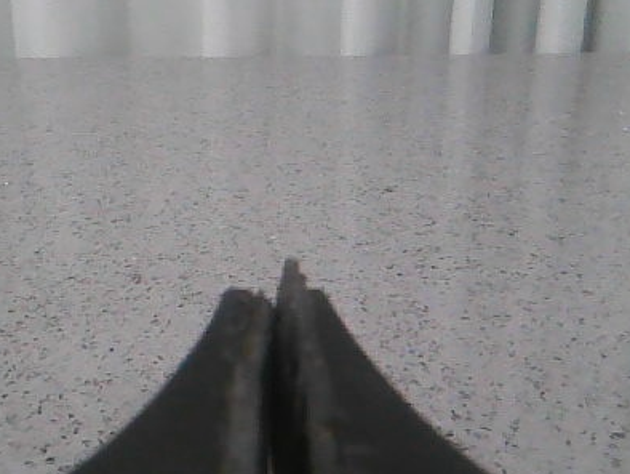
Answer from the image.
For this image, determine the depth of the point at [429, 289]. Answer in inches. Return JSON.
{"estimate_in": 13}
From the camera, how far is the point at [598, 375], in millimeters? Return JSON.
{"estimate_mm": 283}
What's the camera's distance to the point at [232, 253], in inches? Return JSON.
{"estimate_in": 14}
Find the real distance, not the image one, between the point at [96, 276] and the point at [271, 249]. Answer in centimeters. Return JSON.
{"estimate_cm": 8}
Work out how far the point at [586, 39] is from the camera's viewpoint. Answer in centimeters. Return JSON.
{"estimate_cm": 79}
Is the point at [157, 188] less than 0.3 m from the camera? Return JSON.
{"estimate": false}
